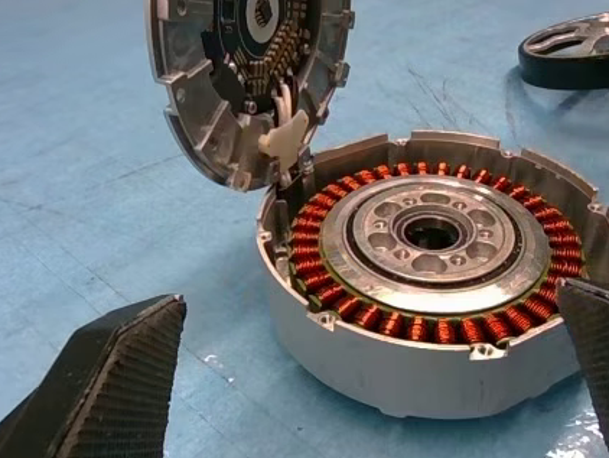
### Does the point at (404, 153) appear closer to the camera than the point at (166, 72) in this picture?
Nope

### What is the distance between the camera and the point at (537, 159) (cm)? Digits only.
16.5

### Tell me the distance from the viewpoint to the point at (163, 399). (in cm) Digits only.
9.3

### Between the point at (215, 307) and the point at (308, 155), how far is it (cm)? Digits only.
5.2

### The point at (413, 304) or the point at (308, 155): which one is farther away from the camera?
point at (308, 155)

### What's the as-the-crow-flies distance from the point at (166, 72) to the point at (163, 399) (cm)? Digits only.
6.1

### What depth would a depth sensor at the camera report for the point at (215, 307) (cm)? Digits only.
16.4

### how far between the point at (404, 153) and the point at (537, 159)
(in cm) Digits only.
4.0

